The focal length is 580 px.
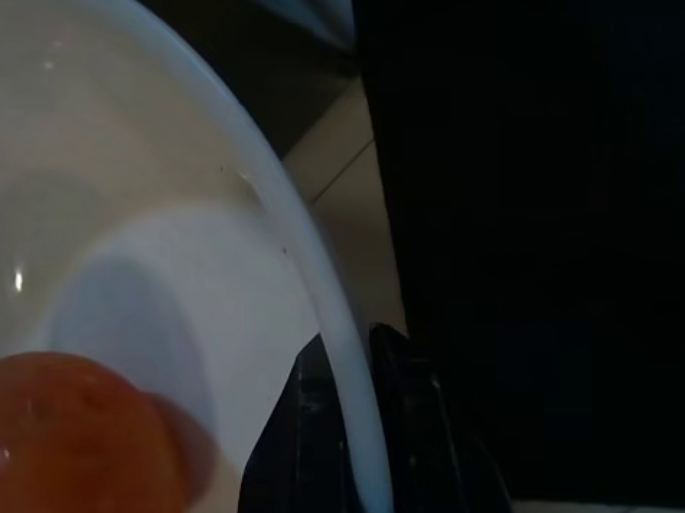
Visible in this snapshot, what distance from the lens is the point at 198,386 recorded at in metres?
0.140

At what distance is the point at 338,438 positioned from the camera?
0.071m

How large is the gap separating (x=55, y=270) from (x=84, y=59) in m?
0.079

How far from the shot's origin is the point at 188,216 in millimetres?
135

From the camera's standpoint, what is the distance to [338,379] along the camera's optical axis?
2.83 inches

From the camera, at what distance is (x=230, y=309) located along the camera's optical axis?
5.21 inches

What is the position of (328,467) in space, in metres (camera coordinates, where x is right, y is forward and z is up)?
(-0.002, 0.068, -0.025)

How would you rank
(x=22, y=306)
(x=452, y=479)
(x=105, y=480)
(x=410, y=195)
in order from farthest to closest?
(x=410, y=195), (x=22, y=306), (x=105, y=480), (x=452, y=479)

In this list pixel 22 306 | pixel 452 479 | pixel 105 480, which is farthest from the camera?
pixel 22 306

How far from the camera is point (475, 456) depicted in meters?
0.070

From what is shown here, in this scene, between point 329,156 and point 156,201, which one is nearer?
point 156,201

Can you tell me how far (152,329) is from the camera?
14.7cm

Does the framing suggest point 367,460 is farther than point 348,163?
No

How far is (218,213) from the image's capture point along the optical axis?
128mm

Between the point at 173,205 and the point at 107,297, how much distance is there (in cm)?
3.9

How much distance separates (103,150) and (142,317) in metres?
0.044

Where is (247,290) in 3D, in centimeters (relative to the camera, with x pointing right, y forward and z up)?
(-2.1, 12.9, -0.8)

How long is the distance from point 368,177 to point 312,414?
86.4 cm

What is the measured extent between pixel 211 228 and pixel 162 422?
0.055 metres

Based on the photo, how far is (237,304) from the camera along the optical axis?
131mm

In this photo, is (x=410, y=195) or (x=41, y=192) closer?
(x=41, y=192)

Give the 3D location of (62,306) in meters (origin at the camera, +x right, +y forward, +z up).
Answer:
(-0.082, 0.164, -0.015)

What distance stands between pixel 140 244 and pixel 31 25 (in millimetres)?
60
